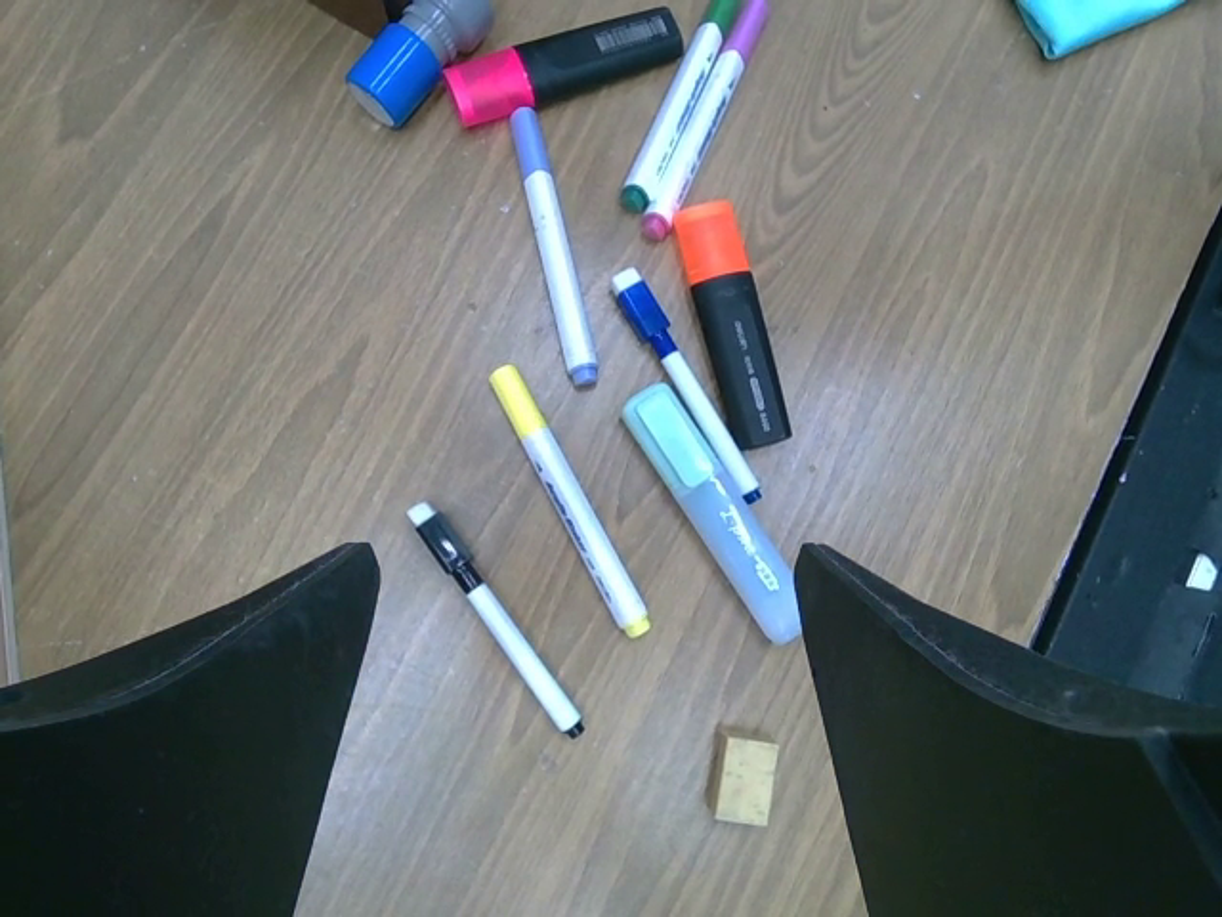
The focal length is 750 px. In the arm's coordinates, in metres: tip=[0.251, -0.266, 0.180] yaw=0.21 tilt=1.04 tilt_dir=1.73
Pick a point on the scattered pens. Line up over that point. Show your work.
Scattered pens: pixel (569, 503)
Spot straight below the gripper: (567, 576)
Offset right in the image: about 0.001 m
Offset up in the image: about 0.029 m
Image right, in the arm's axes = (cos(yaw), sin(yaw)) = (cos(0.21), sin(0.21)) = (0.978, 0.208)
Image up, in the arm's axes = (-sin(yaw), cos(yaw)) = (-0.208, 0.978)
Move = offset right * image right + offset up * image up = 0.001 * (0.978, 0.208) + 0.029 * (-0.208, 0.978) = (-0.005, 0.029) m
Target = tip + move = (0.251, -0.266) + (-0.005, 0.029) = (0.246, -0.237) m
Length of the move = sqrt((-0.005)^2 + 0.029^2) = 0.029 m
Lined up before moving (within 0.02 m)? 0.029 >= 0.02, so no
